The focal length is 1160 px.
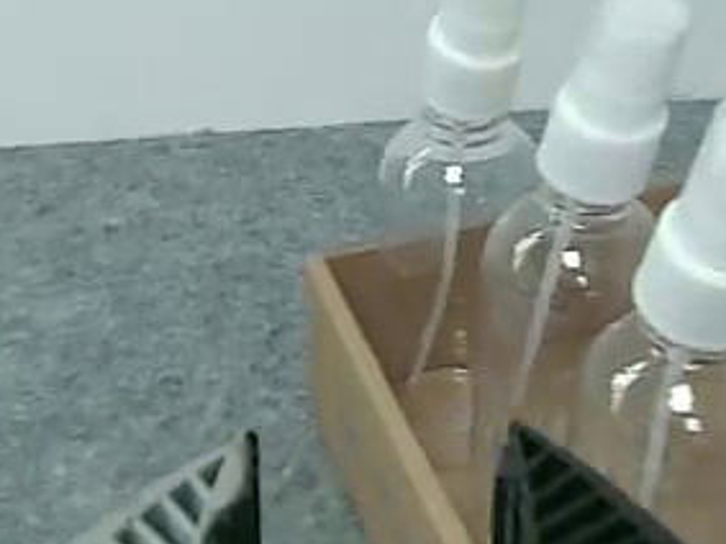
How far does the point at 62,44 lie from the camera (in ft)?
1.823

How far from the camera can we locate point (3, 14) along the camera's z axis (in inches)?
21.32

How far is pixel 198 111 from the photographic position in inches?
23.11

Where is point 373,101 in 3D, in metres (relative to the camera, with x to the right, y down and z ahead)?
(0.005, -0.088, 0.597)

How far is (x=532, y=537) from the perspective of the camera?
4.37 inches

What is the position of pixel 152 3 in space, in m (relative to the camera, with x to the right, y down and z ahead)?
(-0.099, -0.126, 0.548)

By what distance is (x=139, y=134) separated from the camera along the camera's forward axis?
0.591 metres

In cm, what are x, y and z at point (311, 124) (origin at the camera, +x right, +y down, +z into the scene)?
(-2.7, -7.6, 59.9)

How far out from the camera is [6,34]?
0.548 m

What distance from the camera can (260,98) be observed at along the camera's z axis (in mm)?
587

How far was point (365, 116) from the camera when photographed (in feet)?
1.974

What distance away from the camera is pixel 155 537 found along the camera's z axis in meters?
0.110
